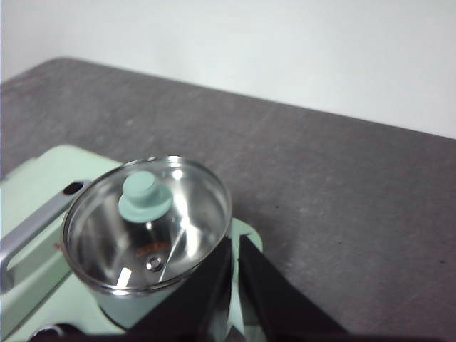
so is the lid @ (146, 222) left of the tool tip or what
Yes.
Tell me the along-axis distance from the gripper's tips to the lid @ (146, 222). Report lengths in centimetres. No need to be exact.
15 centimetres.
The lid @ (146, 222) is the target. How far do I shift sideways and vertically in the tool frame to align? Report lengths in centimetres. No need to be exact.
Left 8 centimetres; down 8 centimetres.
